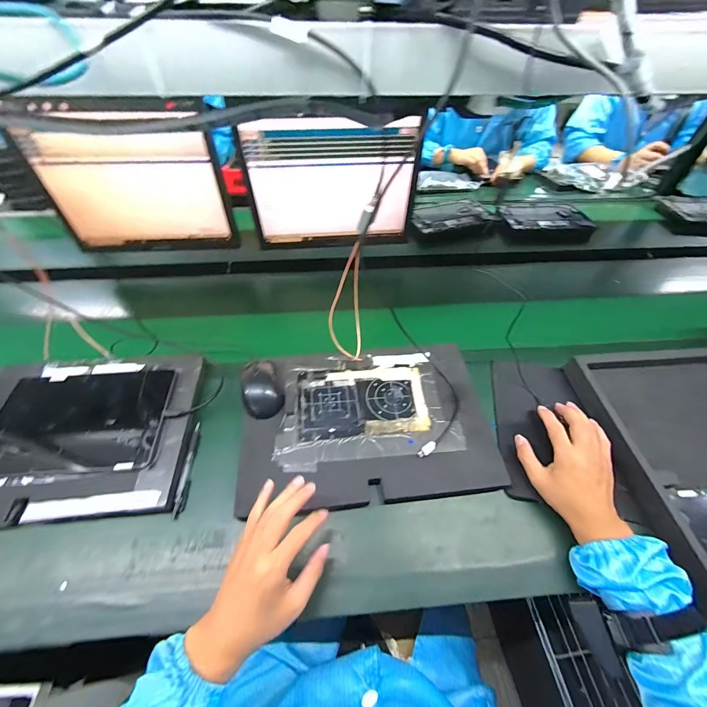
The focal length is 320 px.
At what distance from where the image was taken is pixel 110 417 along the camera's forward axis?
1.603 ft

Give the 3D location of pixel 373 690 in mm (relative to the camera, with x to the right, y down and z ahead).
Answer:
(23, 383, 363)

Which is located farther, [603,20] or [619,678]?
[619,678]

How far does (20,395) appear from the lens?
49.9 centimetres

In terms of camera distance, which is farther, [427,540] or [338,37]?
[427,540]

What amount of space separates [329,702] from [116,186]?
38.75 inches

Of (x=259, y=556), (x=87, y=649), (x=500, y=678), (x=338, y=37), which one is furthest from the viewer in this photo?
(x=500, y=678)

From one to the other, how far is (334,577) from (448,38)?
0.602 m

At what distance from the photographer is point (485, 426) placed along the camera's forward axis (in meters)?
0.508

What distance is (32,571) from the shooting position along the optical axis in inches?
15.50

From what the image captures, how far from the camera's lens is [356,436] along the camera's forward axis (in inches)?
19.36

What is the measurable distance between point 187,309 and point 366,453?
70.1 cm

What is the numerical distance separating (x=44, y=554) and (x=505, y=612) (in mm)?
895

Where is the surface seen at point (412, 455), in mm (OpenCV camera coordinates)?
(86, 148, 464)

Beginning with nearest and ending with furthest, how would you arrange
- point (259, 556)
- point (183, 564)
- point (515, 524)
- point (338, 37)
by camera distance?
1. point (338, 37)
2. point (259, 556)
3. point (183, 564)
4. point (515, 524)

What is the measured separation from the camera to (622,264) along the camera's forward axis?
1.164m

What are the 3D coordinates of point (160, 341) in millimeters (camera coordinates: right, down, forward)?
(-346, -22, 572)

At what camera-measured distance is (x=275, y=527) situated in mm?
350

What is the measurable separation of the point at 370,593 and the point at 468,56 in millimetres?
600

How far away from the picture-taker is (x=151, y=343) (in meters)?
0.572

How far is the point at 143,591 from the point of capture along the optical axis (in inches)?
15.02

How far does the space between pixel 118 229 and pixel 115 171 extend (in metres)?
0.134
